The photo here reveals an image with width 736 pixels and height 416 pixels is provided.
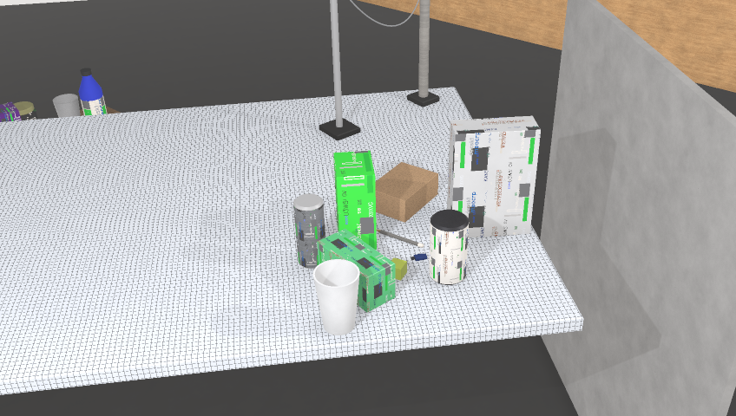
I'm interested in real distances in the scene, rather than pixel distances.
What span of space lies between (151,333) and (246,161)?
58.1cm

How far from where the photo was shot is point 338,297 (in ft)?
4.075

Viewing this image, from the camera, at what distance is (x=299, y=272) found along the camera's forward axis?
1.441m

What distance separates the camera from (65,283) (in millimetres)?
1429

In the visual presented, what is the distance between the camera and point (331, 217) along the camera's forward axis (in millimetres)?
1593

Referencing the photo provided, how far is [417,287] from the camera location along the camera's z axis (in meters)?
1.397

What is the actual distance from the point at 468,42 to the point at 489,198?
3.369 metres

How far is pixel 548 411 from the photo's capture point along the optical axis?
225.8 cm

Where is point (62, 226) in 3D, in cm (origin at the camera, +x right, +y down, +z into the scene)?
(-61.1, 3.7, 158.7)

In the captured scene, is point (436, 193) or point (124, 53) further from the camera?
point (124, 53)

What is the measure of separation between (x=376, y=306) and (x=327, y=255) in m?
0.124

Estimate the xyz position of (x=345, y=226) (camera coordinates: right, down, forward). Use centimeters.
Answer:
(-4.2, 3.4, 146.0)

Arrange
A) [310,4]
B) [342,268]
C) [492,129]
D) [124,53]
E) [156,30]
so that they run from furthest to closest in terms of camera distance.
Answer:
[310,4]
[156,30]
[124,53]
[492,129]
[342,268]

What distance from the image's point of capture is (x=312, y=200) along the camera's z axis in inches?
54.92

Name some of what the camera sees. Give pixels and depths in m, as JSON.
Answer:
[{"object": "box", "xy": [494, 173], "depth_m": 1.447}]

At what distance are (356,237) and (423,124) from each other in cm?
61.0

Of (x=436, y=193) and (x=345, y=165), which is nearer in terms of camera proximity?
(x=345, y=165)

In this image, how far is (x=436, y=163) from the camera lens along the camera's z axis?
1.767m
